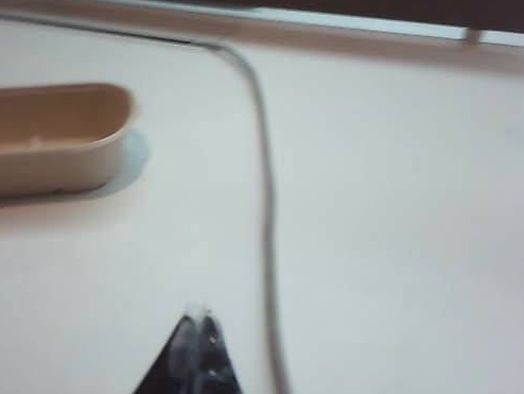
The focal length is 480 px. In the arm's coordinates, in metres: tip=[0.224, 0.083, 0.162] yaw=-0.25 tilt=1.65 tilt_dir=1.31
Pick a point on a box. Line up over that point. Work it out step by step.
Box: pixel (12, 140)
Going straight down, the gripper lands: below the image
Offset right in the image ≈ -0.204 m
Offset up in the image ≈ 0.308 m
Image right, in the arm's axes = (cos(yaw), sin(yaw)) = (cos(-0.25), sin(-0.25)) = (0.969, -0.247)
Image up, in the arm's axes = (-sin(yaw), cos(yaw)) = (0.247, 0.969)
Move = offset right * image right + offset up * image up = -0.204 * (0.969, -0.247) + 0.308 * (0.247, 0.969) = (-0.122, 0.349) m
Target = tip + move = (0.224, 0.083) + (-0.122, 0.349) = (0.102, 0.432) m
Length of the move = sqrt((-0.122)^2 + 0.349^2) = 0.370 m
Lined up before the move (within 0.02 m)? 0.370 >= 0.02, so no
